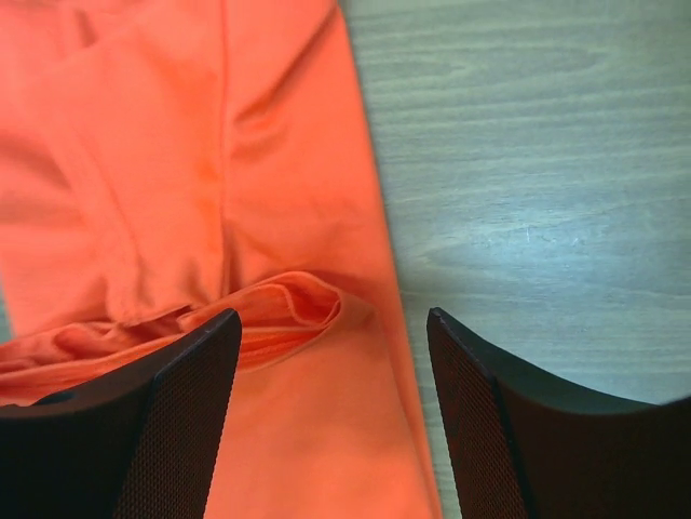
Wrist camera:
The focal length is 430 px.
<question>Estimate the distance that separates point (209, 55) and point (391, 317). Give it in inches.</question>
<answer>~6.8 in</answer>
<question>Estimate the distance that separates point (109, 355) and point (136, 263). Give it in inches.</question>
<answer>~2.0 in</answer>
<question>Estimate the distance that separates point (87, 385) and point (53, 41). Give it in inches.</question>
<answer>~9.9 in</answer>
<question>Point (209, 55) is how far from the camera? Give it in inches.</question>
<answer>~9.0 in</answer>
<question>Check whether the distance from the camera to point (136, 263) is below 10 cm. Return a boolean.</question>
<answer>False</answer>
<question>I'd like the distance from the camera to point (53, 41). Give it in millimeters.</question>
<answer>~244 mm</answer>
